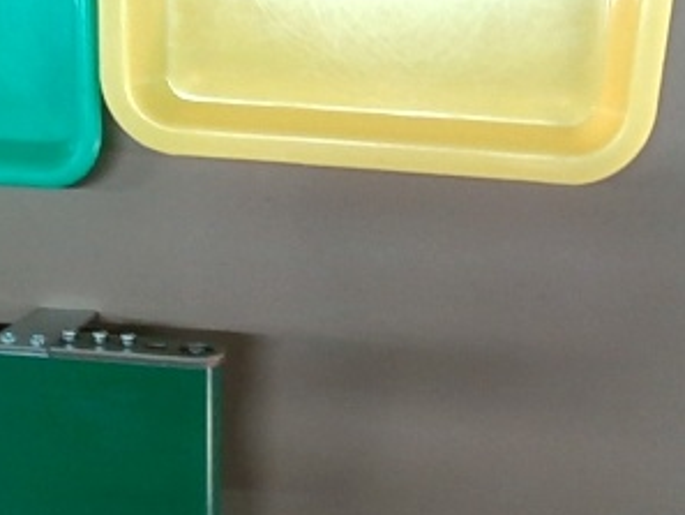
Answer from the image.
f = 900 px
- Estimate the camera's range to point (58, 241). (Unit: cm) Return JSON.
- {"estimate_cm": 49.0}
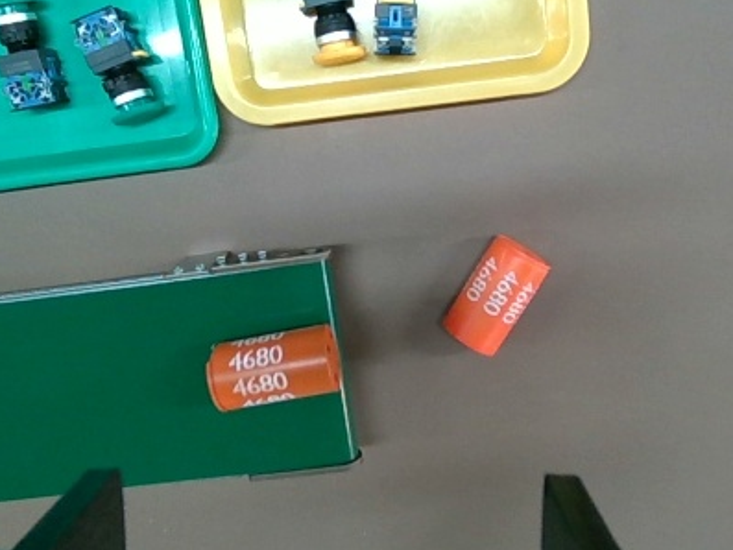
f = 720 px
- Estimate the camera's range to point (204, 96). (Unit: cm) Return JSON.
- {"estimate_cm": 51.0}
